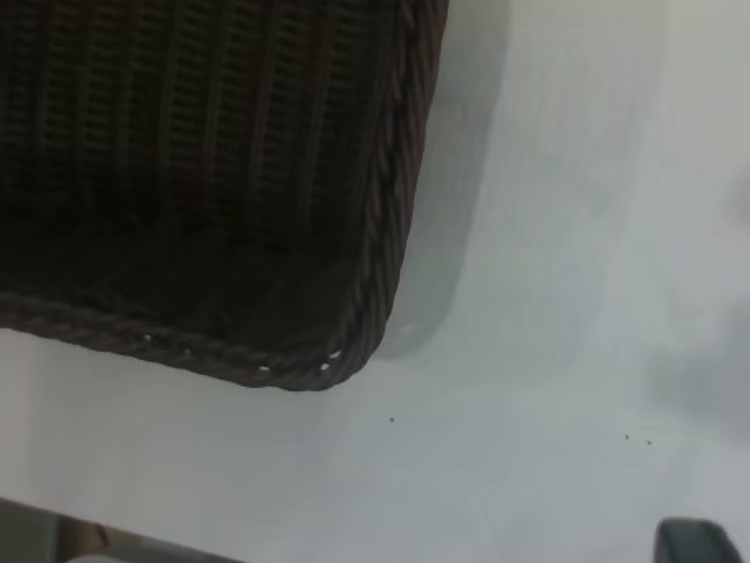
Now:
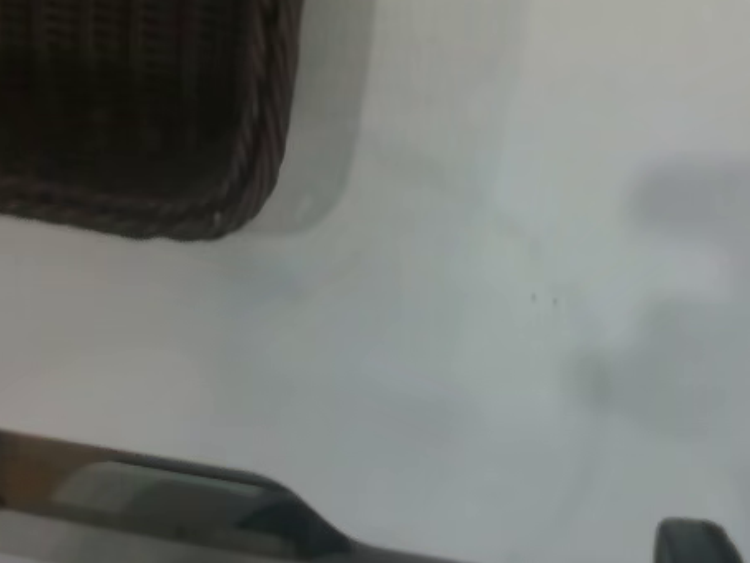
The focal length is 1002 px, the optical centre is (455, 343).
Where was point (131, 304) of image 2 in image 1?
[234, 416]
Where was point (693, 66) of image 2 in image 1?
out of view
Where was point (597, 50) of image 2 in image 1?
[708, 198]
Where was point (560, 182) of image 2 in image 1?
[664, 326]
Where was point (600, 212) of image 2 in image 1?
[704, 359]
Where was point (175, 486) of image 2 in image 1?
hidden
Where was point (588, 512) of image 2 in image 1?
out of view
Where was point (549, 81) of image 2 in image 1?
[657, 226]
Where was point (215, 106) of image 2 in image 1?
[326, 235]
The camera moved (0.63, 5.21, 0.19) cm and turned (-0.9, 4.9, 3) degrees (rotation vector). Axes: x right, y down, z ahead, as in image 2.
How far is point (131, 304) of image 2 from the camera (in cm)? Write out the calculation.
In image 1: (234, 416)
Lens distortion: small
With the camera's turn undone = (234, 416) rotated by (0.9, -4.9, -3) degrees = (146, 416)
Parallax in y = 416 - 304 = 112 px
Pixels from centre = 416 - 343 = 73 px
Depth = (focal length * move down - pixels from centre * move ahead) / parallax = (1002 * 5.21 - 73 * 0.19) / 112 = (5220.42 - 13.87) / 112 = 5206.55 / 112 = 46.5 cm
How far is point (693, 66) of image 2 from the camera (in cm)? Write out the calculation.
In image 1: out of view, so can't triangulate
Estimated depth ~ 42.1 cm
